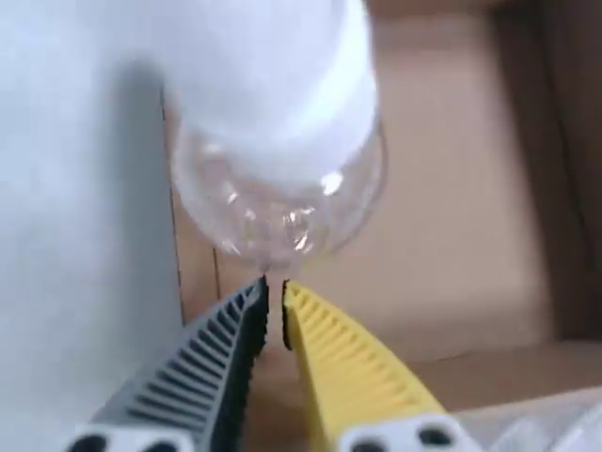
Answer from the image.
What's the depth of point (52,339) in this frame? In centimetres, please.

15.6 cm.

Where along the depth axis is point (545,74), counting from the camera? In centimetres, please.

Roughly 19.0 cm.

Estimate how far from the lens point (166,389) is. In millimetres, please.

It's 87 mm away.

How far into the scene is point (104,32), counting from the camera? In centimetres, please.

That's 17.9 cm.

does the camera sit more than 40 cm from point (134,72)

no

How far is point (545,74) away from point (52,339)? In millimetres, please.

approx 230 mm

